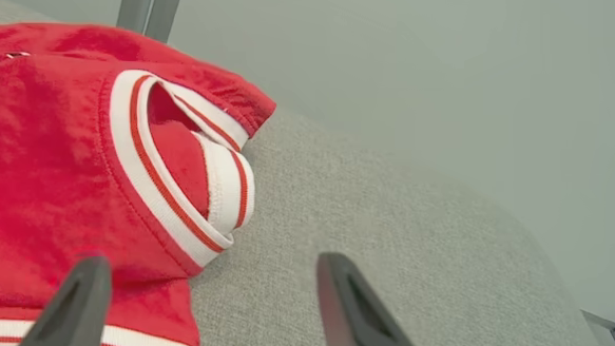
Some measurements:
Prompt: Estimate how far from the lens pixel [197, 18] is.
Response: Depth: 706 mm.

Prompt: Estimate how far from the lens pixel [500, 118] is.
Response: Depth: 806 mm.

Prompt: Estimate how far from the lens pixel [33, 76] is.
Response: Depth: 215 mm.

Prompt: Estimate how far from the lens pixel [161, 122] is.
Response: Depth: 239 mm.

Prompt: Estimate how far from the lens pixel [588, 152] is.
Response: Depth: 841 mm.

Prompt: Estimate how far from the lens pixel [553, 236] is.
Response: Depth: 928 mm.

